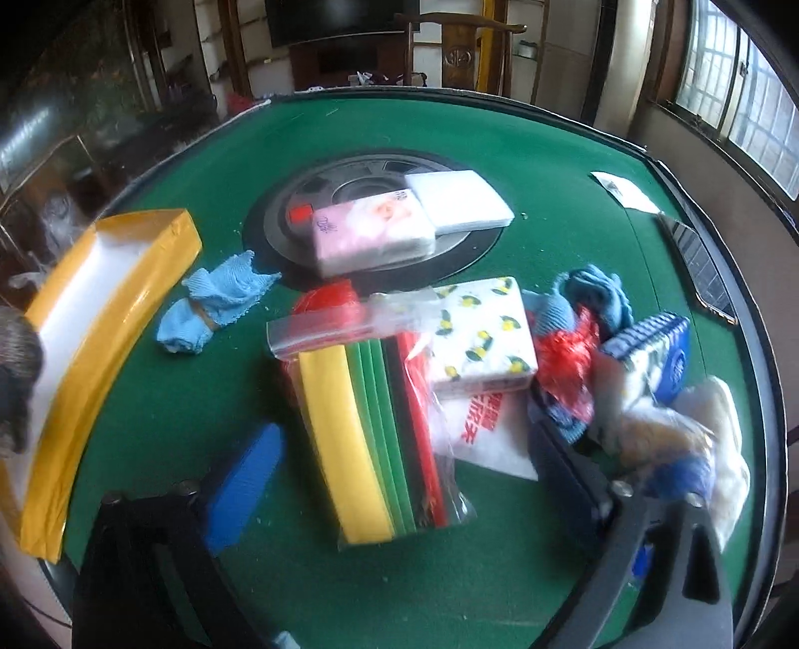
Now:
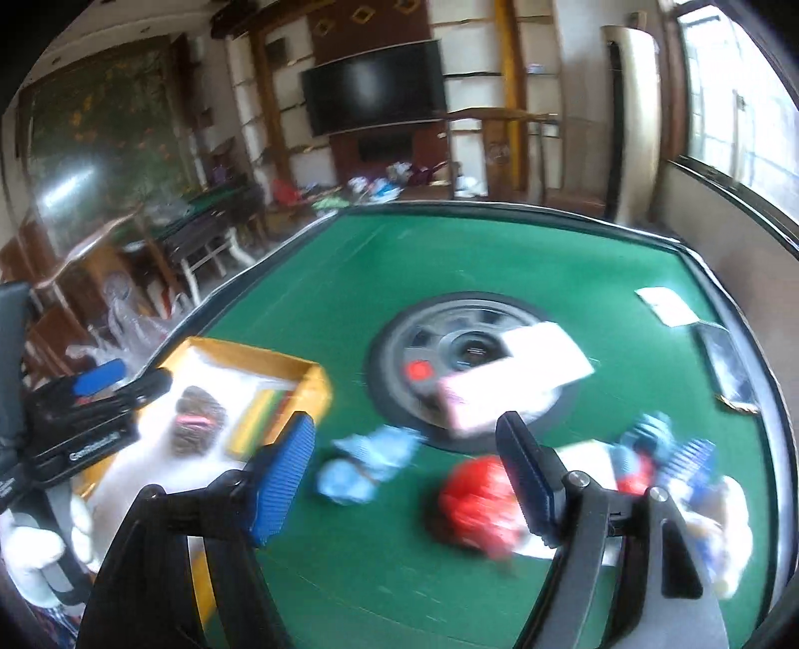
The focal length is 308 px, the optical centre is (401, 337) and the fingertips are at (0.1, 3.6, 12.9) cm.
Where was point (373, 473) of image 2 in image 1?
[209, 311]
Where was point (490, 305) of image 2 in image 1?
[404, 158]
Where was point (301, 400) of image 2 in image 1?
[162, 246]
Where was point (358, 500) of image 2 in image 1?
[187, 344]
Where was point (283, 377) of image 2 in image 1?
[159, 233]
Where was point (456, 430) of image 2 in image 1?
[321, 264]
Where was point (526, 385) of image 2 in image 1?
[418, 217]
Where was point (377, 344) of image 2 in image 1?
[266, 197]
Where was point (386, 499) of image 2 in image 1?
[225, 347]
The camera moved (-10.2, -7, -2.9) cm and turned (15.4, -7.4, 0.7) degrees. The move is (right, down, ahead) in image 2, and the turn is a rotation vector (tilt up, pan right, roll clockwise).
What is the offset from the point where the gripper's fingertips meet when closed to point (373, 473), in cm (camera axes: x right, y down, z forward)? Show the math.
In image 1: (209, 311)
Lens distortion: too large to triangulate
Estimated depth ≈ 19.6 cm
Right of the camera ≈ -1.9 cm
Down from the camera ≈ 9.3 cm
Offset = (right, down, depth) - fingertips = (-1.9, 9.3, 19.6) - (0.1, 3.6, 12.9) = (-2.0, 5.7, 6.7) cm
Would closing now pinch that exact spot? no
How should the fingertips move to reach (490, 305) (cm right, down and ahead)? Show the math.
In image 1: (404, 158)
Lens distortion: too large to triangulate
Estimated depth ≈ 35.8 cm
Right of the camera ≈ 10.8 cm
Down from the camera ≈ -3.9 cm
Offset = (right, down, depth) - fingertips = (10.8, -3.9, 35.8) - (0.1, 3.6, 12.9) = (10.7, -7.5, 22.9) cm
Would closing now pinch that exact spot? no
